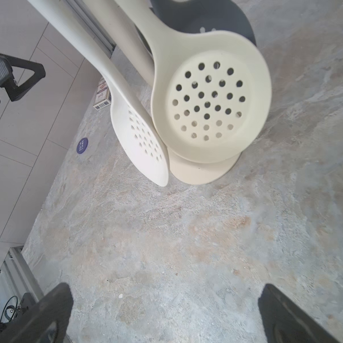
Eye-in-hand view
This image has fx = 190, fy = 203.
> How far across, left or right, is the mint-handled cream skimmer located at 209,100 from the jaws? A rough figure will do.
4 cm to the right
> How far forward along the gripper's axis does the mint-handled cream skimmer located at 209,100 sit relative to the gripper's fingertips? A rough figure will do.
14 cm
